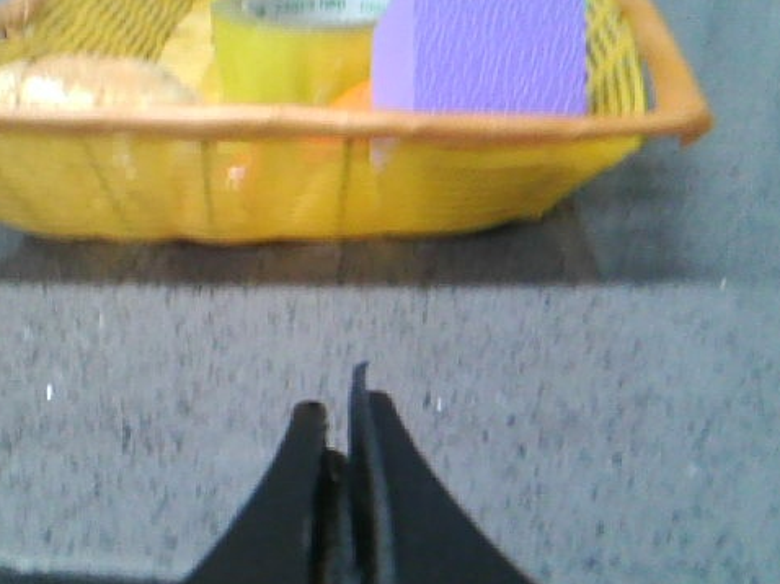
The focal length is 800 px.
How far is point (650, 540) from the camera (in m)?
0.185
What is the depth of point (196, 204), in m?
0.280
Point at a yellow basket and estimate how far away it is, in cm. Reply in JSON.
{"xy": [224, 173], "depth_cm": 26.5}
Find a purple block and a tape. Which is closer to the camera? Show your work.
Purple block: at (470, 38), depth ≈ 26.3 cm
Tape: at (292, 43), depth ≈ 34.8 cm
Depths: 26.3 < 34.8
Answer: purple block
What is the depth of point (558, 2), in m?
0.269
